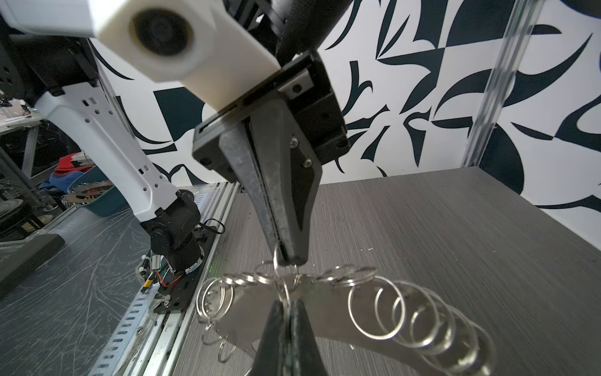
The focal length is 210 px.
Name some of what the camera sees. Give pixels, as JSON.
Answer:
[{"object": "grey band", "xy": [328, 312]}]

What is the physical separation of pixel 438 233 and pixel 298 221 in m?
0.445

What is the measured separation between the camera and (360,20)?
487 mm

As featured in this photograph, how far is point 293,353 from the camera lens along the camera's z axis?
2.60 inches

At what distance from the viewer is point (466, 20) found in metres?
0.481

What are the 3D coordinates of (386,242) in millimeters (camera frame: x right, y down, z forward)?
(203, 101, 431)

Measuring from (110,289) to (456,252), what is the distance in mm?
679

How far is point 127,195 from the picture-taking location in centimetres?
33.4

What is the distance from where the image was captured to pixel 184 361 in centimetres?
31.2

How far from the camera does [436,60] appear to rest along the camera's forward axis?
0.523m

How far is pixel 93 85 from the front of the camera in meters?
0.297

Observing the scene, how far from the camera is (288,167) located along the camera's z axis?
0.112 m

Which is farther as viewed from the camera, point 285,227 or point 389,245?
point 389,245

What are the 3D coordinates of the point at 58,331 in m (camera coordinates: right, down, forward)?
(-0.403, 0.232, 0.370)

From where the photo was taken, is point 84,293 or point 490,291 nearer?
point 490,291

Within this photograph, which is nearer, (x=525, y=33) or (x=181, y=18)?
(x=181, y=18)

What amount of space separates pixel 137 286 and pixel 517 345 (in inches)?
24.45

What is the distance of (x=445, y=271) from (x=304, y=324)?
408mm
